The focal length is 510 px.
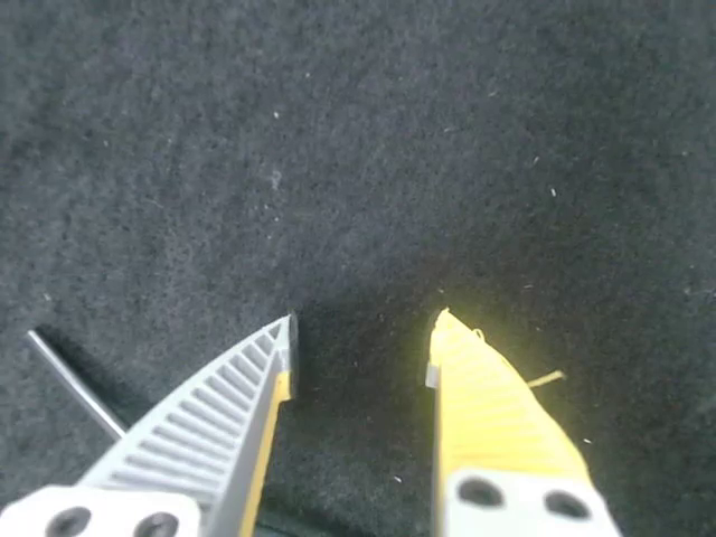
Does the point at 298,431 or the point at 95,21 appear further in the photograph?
the point at 298,431

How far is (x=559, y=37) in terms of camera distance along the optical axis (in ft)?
0.37

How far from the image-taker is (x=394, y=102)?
0.11 meters

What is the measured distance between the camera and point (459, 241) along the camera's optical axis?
0.12m

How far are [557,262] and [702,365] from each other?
5.0 centimetres

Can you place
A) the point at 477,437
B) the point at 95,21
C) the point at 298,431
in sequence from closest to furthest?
1. the point at 477,437
2. the point at 95,21
3. the point at 298,431

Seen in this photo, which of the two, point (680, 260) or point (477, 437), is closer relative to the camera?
point (477, 437)

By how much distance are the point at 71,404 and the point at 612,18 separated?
15.1cm

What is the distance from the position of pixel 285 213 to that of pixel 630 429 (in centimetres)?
10.5

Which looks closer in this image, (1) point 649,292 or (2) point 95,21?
(2) point 95,21

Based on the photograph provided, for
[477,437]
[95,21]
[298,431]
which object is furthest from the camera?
[298,431]

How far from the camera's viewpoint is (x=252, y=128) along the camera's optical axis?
0.363ft

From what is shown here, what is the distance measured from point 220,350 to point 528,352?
0.07 m

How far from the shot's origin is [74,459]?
0.12 meters

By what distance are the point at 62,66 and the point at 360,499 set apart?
120 millimetres

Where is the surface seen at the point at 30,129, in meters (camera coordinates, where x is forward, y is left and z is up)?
(0.107, 0.066, 0.027)

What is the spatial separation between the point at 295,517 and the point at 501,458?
70 millimetres

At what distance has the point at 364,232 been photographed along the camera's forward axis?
11.7 centimetres

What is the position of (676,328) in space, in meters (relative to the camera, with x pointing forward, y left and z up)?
(0.129, -0.084, -0.017)

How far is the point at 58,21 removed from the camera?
10.3cm

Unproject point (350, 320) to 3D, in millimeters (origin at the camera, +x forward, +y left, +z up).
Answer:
(121, -1, -14)

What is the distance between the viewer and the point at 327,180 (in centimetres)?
11.4

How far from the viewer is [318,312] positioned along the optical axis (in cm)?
12.0
